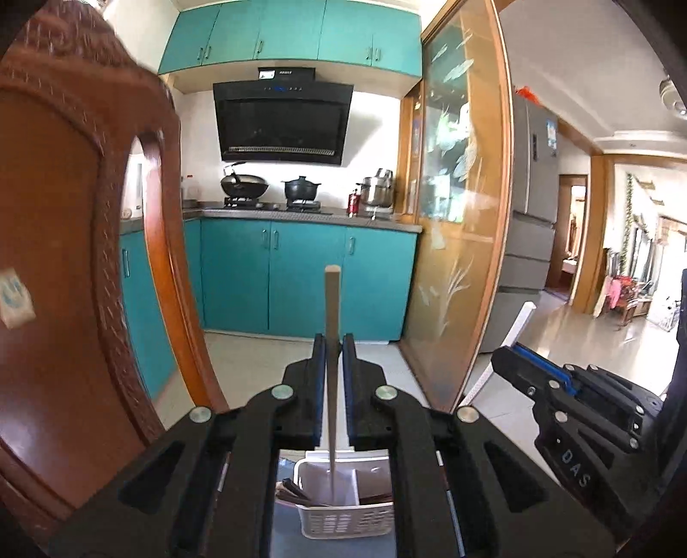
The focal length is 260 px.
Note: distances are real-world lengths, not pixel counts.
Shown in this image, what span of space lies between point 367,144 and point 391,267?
1001mm

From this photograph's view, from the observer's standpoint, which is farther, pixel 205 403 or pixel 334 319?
pixel 205 403

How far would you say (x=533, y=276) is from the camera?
4.694ft

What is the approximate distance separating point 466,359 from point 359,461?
797mm

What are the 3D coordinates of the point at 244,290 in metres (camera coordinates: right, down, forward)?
(-0.514, 0.078, 1.495)

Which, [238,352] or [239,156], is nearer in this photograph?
[238,352]

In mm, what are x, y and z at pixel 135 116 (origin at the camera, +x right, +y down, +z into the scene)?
(-169, -138, 146)

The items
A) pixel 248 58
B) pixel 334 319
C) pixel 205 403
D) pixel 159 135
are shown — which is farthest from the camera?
pixel 248 58

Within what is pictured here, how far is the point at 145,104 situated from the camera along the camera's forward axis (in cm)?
15.4

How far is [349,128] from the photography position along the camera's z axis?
177.1cm

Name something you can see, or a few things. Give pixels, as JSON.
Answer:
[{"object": "white utensil basket", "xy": [344, 521]}, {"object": "beige chopstick", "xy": [332, 300]}]

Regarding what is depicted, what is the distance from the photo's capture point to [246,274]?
1.470 metres

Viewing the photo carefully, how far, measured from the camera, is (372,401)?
0.072 m

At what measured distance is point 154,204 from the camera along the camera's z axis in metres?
0.201

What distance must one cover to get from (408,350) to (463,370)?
622 mm

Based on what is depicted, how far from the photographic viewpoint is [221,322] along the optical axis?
1.540 meters

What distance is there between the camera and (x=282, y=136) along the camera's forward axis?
1588mm

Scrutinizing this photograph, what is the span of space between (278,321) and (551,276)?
4417 millimetres
